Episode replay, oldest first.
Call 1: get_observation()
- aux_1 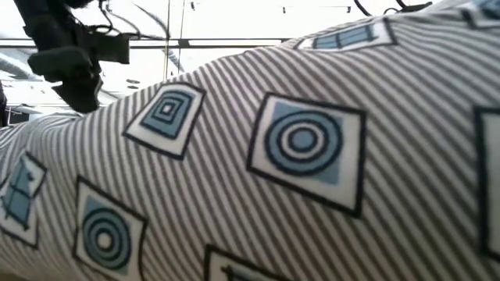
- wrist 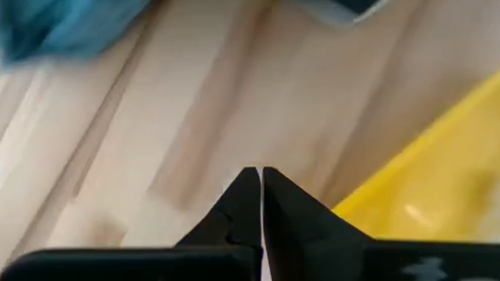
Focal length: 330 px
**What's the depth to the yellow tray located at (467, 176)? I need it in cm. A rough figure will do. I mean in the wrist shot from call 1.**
18 cm

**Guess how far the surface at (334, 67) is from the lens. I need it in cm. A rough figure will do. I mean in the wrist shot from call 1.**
19 cm

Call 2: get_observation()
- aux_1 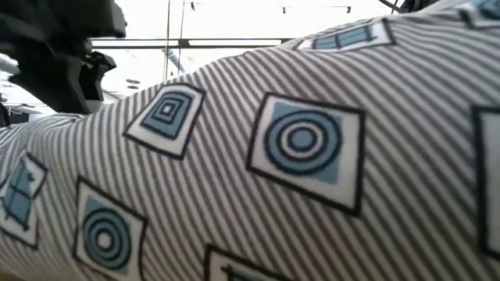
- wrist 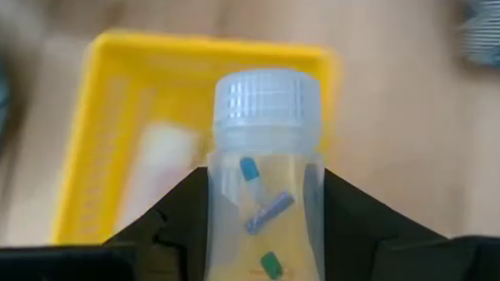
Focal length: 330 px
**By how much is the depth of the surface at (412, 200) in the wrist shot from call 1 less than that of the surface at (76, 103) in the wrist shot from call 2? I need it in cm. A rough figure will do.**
3 cm

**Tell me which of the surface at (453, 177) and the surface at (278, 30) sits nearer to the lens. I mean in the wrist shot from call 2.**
the surface at (453, 177)

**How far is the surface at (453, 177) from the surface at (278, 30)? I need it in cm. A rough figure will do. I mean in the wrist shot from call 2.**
12 cm

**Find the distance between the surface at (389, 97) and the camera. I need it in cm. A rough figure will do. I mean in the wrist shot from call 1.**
19 cm

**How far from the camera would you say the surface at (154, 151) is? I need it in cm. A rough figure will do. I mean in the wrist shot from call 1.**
20 cm

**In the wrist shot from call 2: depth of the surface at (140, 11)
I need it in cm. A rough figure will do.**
22 cm

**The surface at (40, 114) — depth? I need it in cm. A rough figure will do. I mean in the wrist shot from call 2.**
22 cm

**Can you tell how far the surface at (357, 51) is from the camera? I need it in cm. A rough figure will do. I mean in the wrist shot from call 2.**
18 cm

